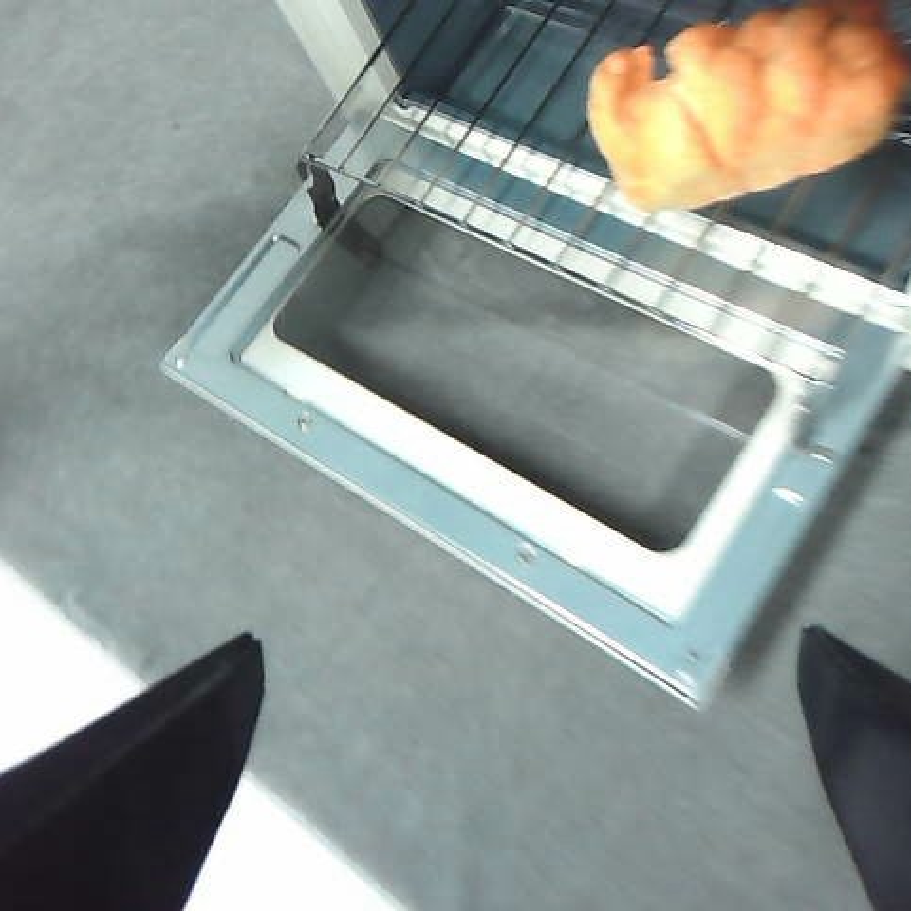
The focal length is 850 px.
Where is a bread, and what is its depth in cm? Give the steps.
Location: (769, 99)
Edge pixels: (599, 142), (906, 59)
Span in the image = sqrt((906 - 599)^2 + (142 - 59)^2) = 318 px
Actual span ≈ 10.9 cm
Distance from the camera = focal length * actual span / span in the image = 850 * 10.9 / 318 = 29.1 cm
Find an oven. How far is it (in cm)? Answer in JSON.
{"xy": [610, 399], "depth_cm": 40.1}
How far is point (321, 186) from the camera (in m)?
0.41
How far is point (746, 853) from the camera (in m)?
0.32
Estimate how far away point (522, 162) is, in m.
0.40
